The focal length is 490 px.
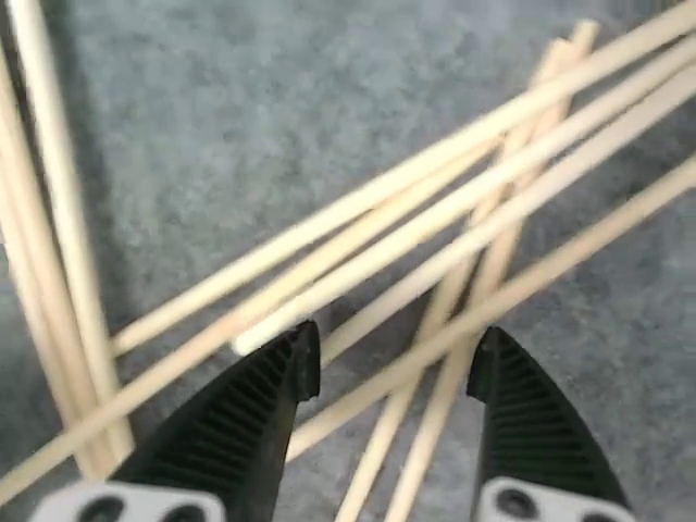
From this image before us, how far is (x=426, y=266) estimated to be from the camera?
4.67 inches

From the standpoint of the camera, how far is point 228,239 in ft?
0.380

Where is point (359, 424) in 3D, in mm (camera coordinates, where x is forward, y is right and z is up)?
(132, 0, -44)

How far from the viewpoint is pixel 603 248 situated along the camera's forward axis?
119 mm

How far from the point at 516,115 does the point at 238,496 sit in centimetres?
9.3

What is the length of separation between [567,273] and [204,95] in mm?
94

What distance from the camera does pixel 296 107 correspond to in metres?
0.107

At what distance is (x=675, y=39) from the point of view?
10.5cm

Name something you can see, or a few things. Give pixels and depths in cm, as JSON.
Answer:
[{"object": "crossed chopsticks", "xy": [467, 201], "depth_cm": 11.4}]

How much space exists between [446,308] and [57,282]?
9.3 cm

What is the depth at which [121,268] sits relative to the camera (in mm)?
117

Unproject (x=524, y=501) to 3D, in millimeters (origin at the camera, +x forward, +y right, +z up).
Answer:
(73, 25, -36)

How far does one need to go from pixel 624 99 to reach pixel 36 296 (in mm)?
142

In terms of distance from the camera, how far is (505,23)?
0.340 ft

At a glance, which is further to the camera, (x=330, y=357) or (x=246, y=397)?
(x=330, y=357)

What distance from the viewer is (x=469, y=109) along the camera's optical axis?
0.356 feet
